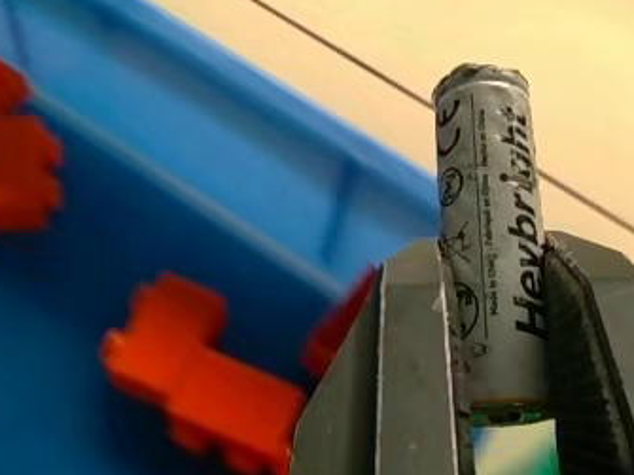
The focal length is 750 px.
(1) Figure out whether the surface at (521,345) or the surface at (165,197) is nearer the camera.
Solution: the surface at (521,345)
(2) The surface at (504,203) further away than the surface at (48,383)?
Solution: no
(3) Which is the more distant of the surface at (352,239) and the surface at (388,411)?
Solution: the surface at (352,239)
(4) Camera distance of the surface at (50,156) (mm)?
Solution: roughly 225mm
(5) Estimate the real-world distance between the surface at (504,203) and the surface at (352,239). Measure in mm.
Solution: roughly 101mm
